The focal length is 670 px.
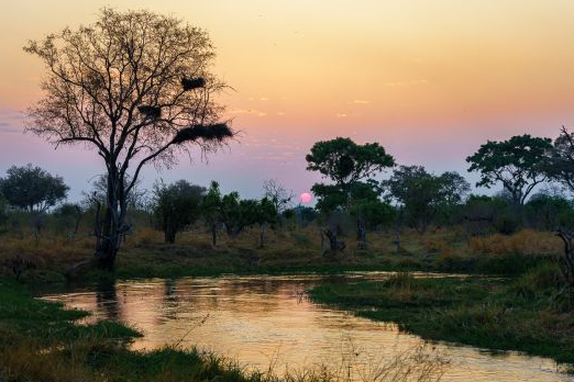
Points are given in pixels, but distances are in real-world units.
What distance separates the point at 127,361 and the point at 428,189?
55.8 m

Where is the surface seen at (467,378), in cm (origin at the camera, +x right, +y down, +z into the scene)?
(327, 339, 1195)

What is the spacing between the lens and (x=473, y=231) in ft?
188

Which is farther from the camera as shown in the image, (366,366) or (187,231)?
(187,231)

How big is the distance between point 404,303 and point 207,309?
6.53 metres

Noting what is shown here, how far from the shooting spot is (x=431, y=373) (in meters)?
11.8

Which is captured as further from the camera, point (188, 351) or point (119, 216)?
point (119, 216)

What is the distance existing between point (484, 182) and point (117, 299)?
5891cm

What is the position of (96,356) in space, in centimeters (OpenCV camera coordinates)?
(-322, 280, 1128)

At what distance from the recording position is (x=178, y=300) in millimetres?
24341

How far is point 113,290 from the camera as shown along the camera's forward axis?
28574mm

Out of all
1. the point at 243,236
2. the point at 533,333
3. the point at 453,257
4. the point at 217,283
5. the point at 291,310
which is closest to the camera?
the point at 533,333

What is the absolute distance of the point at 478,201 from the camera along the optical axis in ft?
207

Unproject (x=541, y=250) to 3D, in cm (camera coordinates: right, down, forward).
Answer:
(1415, 333, 3669)

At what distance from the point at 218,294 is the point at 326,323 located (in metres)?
8.88

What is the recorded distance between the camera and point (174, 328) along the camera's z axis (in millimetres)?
17308

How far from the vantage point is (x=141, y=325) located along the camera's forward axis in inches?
706

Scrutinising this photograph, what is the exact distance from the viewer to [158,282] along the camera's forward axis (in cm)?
3268

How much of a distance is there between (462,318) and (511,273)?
19778 mm

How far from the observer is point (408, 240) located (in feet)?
180

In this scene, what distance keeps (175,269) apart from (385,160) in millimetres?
24719

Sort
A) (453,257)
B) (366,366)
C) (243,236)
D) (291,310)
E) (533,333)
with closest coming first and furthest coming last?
(366,366), (533,333), (291,310), (453,257), (243,236)

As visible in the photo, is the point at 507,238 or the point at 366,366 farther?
the point at 507,238
